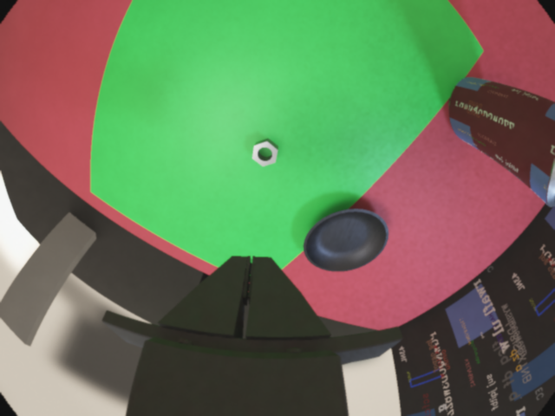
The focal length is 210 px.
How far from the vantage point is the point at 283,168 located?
0.18m

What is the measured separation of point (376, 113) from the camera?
0.14 metres

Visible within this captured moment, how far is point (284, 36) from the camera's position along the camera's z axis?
0.12 meters

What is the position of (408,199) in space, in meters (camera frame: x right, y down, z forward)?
(0.139, -0.009, 0.191)

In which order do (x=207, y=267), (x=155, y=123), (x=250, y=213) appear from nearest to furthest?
1. (x=155, y=123)
2. (x=250, y=213)
3. (x=207, y=267)

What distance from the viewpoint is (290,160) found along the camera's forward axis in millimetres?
175

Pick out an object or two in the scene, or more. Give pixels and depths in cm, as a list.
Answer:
- nut (262, 158): 17.0 cm
- bowl (346, 240): 22.1 cm

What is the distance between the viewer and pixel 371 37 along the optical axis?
10.8cm

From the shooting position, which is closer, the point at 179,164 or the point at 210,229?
the point at 179,164

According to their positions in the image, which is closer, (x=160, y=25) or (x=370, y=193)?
(x=160, y=25)

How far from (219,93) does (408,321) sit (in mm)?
595

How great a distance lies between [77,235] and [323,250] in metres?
2.55

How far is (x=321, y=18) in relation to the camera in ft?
0.34

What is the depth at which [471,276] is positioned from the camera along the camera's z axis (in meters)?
0.28

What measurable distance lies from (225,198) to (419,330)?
52.3cm

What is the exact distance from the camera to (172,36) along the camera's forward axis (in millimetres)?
112

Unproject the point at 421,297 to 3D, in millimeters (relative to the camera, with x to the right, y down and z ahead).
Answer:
(286, 178, 313)

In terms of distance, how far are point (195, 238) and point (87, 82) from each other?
0.766 feet
